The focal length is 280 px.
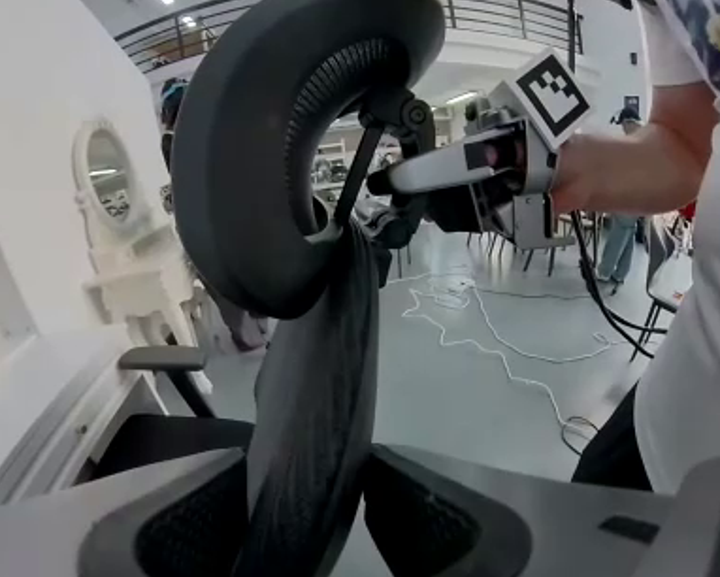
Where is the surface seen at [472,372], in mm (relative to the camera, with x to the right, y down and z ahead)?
(604, 436, 1461)

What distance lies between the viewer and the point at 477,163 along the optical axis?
0.688ft

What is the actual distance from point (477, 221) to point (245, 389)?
1.502m

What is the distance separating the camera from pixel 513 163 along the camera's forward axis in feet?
0.704

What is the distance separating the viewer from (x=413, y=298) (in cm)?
220.6

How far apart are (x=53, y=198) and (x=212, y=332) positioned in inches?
54.84

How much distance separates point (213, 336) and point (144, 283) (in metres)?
0.923

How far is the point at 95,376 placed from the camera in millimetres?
469

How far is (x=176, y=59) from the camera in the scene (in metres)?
2.975

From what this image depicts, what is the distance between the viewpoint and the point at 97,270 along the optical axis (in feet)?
3.491

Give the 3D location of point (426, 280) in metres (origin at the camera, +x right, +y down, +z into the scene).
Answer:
(0.580, -0.075, 2.481)

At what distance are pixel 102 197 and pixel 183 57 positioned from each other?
11.698ft

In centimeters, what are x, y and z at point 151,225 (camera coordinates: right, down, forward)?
(-129.1, -42.4, 147.6)

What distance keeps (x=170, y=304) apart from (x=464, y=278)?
224.7 cm

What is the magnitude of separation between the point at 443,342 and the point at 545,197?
1.582m

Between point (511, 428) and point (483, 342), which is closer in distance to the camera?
point (511, 428)

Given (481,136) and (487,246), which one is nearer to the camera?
(481,136)

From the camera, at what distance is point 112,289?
3.388ft

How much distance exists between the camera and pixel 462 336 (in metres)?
1.739

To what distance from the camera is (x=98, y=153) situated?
1.086m

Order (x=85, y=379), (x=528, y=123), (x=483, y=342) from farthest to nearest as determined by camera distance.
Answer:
(x=483, y=342)
(x=85, y=379)
(x=528, y=123)

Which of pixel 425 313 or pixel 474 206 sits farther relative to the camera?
pixel 425 313

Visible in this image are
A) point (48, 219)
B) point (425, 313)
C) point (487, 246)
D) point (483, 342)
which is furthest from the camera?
point (487, 246)
